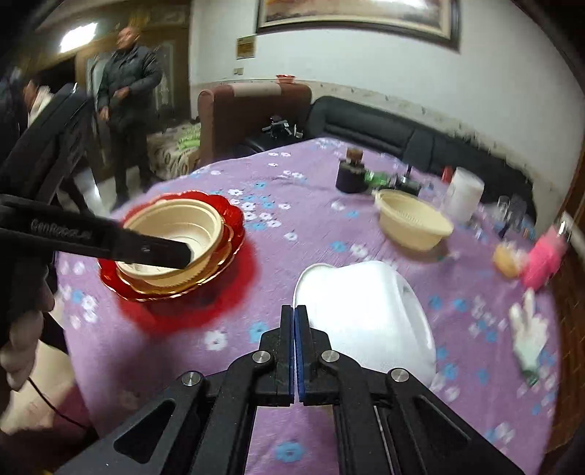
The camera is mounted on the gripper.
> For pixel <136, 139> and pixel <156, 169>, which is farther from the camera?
pixel <156, 169>
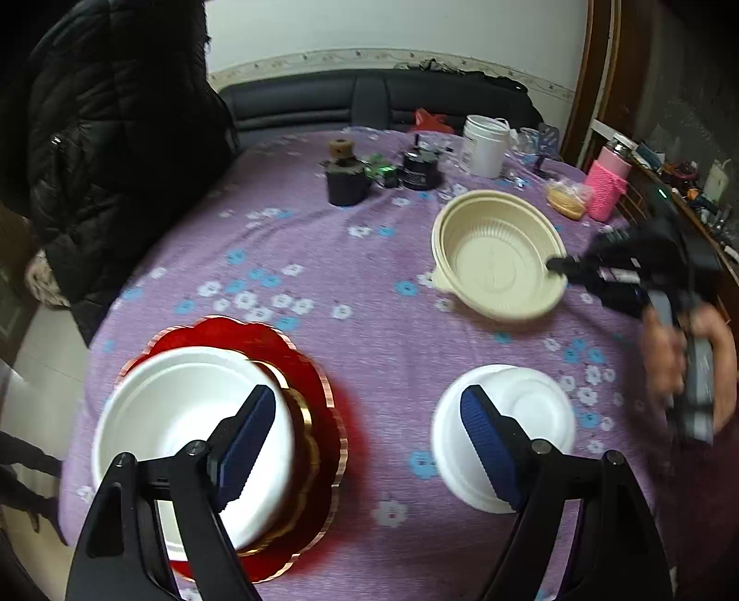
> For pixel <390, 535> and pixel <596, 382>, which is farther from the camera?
pixel <596, 382>
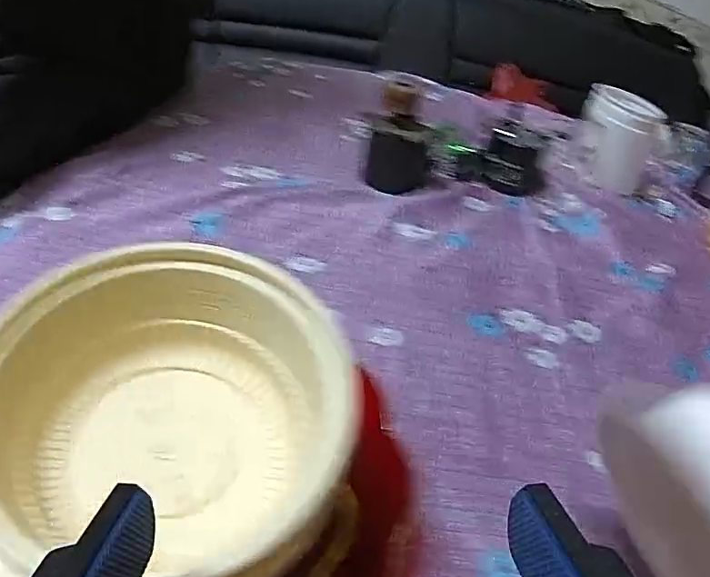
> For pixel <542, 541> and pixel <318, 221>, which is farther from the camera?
pixel <318, 221>
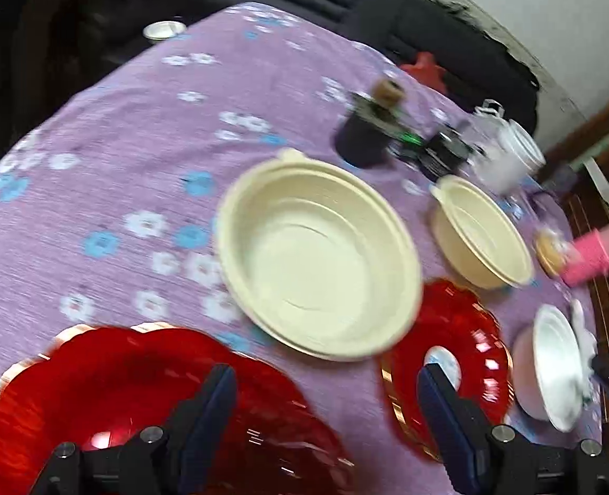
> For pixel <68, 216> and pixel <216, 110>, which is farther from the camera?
pixel <216, 110>
